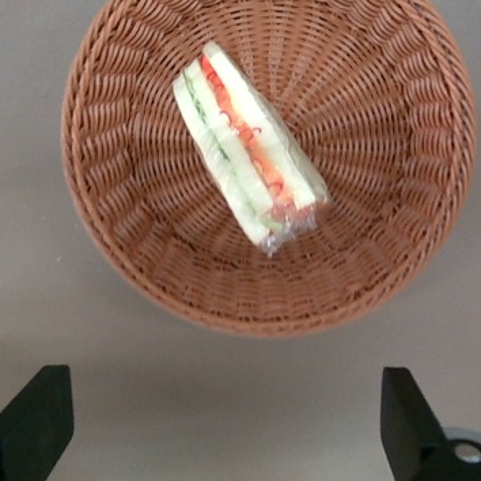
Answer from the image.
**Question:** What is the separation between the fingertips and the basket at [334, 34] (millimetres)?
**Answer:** 293 mm

